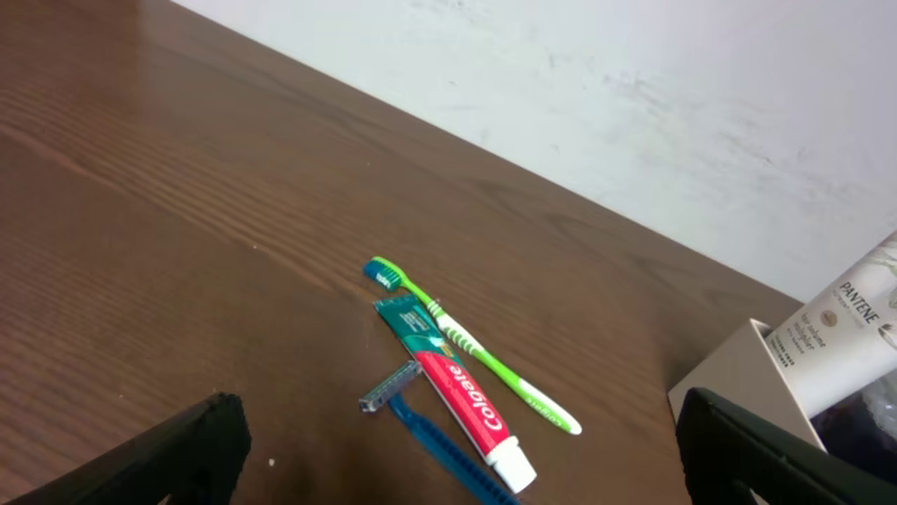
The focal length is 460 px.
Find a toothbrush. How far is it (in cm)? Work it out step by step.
Location: (381, 268)
Endpoints: (370, 261), (580, 429)
Size in the image = √((580 − 370)² + (429 − 261)²) = 269 px
Physical size ≈ 18.3 cm
Distance = focal length × physical size ÷ size in the image = 460 × 18.3 ÷ 269 = 31.3 cm
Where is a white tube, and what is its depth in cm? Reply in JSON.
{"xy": [833, 344], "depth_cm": 25.6}
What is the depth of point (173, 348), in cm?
24.0
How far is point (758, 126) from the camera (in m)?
0.51
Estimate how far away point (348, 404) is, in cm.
25.3
